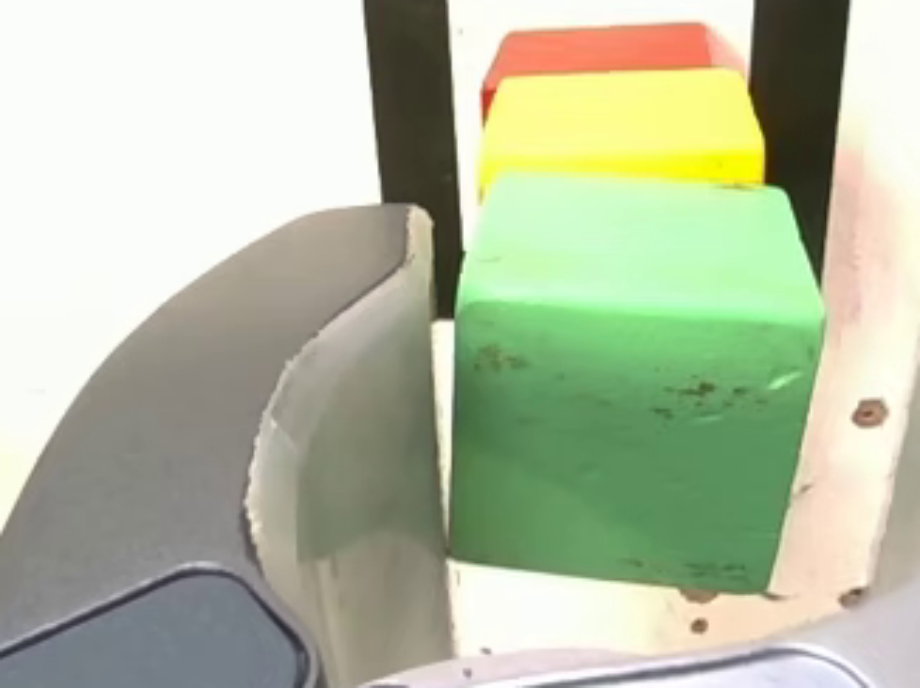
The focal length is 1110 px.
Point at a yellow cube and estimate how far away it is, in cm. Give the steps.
Location: (639, 122)
Opposite edges: (483, 137), (757, 123)
Size in pixels = √((757 − 483)² + (137 − 123)²) = 274 px
True size ≈ 4.1 cm
Distance = focal length × true size / size in pixels = 1110 × 4.1 / 274 = 16.6 cm
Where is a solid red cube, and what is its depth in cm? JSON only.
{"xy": [658, 43], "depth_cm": 21.3}
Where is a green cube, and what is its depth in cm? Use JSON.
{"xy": [639, 320], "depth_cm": 11.6}
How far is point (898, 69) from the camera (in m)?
0.22
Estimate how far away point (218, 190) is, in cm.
25.9
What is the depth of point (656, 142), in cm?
16.0
